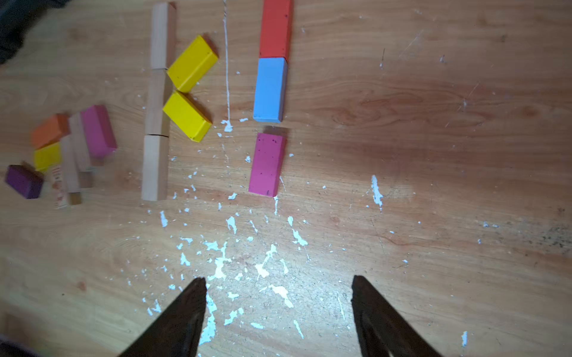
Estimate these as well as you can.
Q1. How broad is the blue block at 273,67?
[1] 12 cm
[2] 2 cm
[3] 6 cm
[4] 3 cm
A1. [4] 3 cm

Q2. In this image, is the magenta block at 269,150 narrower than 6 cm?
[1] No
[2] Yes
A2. [2] Yes

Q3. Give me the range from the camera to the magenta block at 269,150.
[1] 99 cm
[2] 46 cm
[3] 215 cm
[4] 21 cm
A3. [4] 21 cm

